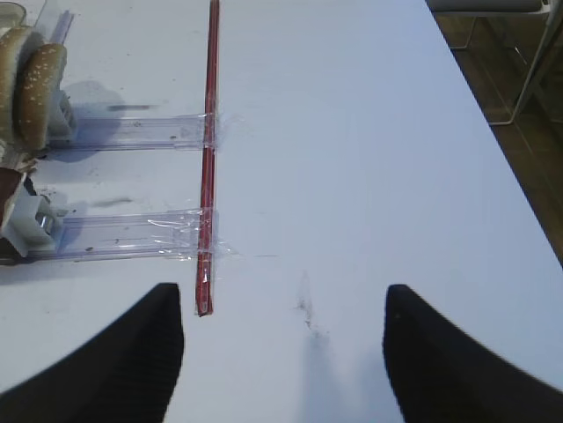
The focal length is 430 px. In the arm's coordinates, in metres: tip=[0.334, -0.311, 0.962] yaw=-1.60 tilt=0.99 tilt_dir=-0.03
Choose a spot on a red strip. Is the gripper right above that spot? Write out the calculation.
Red strip: pixel (204, 303)
Where the gripper would land: (281, 417)
Offset right in the image ≈ -0.054 m
Offset up in the image ≈ 0.070 m
Image right, in the arm's axes = (cos(yaw), sin(yaw)) = (cos(-1.60), sin(-1.60)) = (-0.029, -1.000)
Image up, in the arm's axes = (-sin(yaw), cos(yaw)) = (1.000, -0.029)
Move = offset right × image right + offset up × image up = -0.054 × (-0.029, -1.000) + 0.070 × (1.000, -0.029) = (0.072, 0.052) m
New position = tip + move = (0.334, -0.311) + (0.072, 0.052) = (0.406, -0.259) m
Distance to move = √(0.072² + 0.052²) = 0.089 m
Lined up (within 0.02 m)? 0.089 ≥ 0.02, so no
